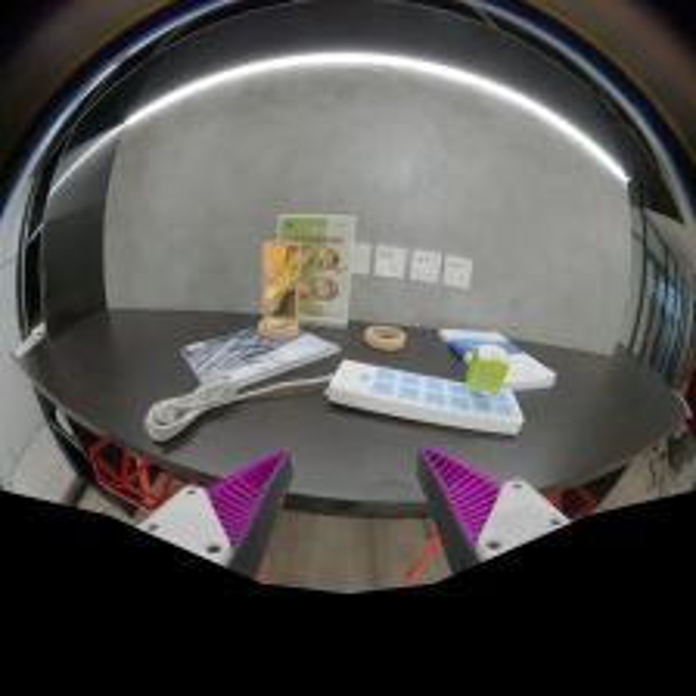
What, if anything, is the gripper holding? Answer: The gripper is open and isn't holding anything.
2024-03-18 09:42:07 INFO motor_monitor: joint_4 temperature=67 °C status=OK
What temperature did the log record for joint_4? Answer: The log recorded 67 °C for joint_4.
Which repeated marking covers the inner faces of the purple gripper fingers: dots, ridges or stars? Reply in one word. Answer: Ridges
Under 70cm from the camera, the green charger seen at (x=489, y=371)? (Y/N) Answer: Y
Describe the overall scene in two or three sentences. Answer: A dark, curved-edged table stands against a plain grey wall with a bright light strip above and a row of white sockets. On it are a white power strip with a coiled cable, a small green plug-like item, a tan ring, booklets, and a green and white printed panel standing at the back. Two purple and black gripper fingers reach in from the bottom of the view.
